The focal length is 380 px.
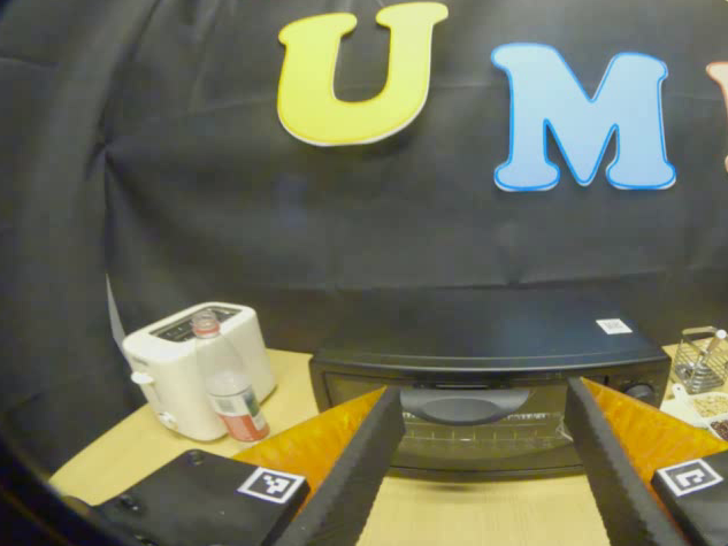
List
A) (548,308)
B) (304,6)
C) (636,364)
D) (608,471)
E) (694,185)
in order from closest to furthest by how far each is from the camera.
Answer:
(608,471) → (636,364) → (548,308) → (694,185) → (304,6)

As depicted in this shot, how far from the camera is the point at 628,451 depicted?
7.5 centimetres

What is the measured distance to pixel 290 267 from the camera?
725 mm

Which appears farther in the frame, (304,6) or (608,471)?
(304,6)

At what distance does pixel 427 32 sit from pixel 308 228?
47.9 cm

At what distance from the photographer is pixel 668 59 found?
42.0cm

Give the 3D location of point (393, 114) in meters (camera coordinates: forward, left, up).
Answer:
(0.591, -0.040, 0.314)

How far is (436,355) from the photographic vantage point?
330mm

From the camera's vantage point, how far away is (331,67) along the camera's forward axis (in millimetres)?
612

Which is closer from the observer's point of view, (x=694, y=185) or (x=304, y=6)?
(x=694, y=185)

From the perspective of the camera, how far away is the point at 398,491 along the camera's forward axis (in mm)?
365

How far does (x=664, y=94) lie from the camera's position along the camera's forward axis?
1.460ft

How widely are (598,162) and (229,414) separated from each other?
732 millimetres

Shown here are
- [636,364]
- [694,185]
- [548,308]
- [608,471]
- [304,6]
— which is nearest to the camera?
[608,471]

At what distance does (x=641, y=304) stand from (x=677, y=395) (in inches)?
9.64

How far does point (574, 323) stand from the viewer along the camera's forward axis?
35.2cm

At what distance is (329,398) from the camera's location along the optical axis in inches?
14.46

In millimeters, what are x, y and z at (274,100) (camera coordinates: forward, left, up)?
(650, 203, 372)

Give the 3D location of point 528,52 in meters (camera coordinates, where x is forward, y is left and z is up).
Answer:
(0.508, -0.276, 0.460)

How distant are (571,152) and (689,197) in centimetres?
27.1

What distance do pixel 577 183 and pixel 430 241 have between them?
29.2 centimetres

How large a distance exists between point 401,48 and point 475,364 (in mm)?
619

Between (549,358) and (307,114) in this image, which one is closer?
(549,358)
